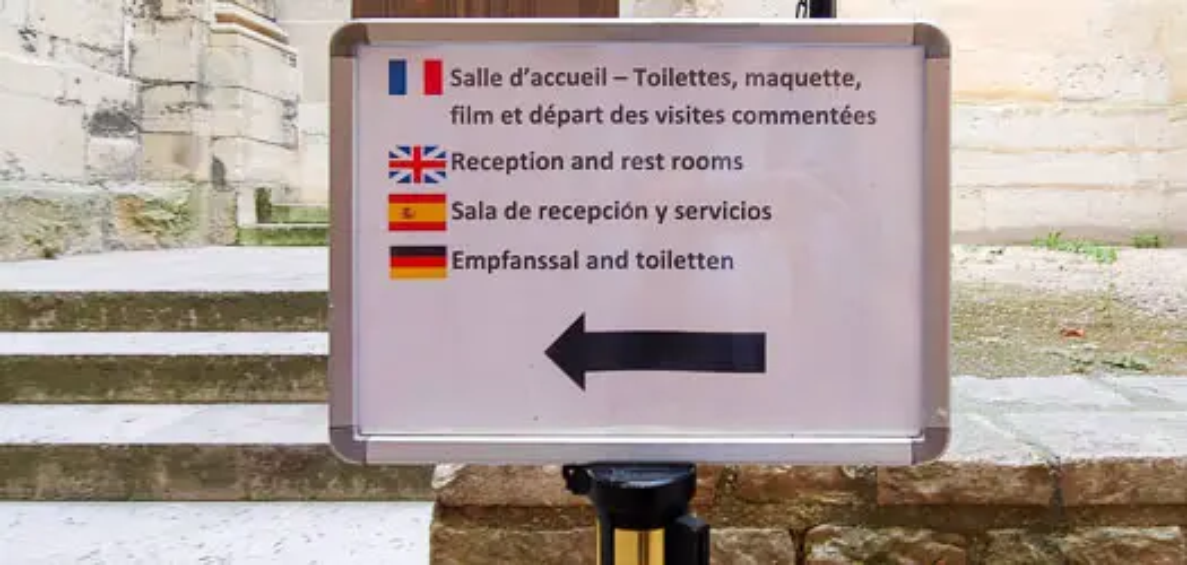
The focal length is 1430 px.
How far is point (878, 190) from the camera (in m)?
1.041
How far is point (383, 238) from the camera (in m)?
1.043
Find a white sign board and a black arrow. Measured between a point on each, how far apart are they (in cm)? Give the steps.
White sign board: pixel (638, 242), depth ≈ 104.0 cm
Black arrow: pixel (654, 351), depth ≈ 104.1 cm
Difference across the image ≈ 8.0 cm
Depth difference = 104.1 - 104.0 = 0.1 cm
Total distance = √(difference across the image² + depth difference²) = √(8.0² + 0.1²) = 8.0 cm
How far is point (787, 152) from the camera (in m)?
1.040
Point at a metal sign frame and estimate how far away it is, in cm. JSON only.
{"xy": [638, 444], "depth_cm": 103.7}
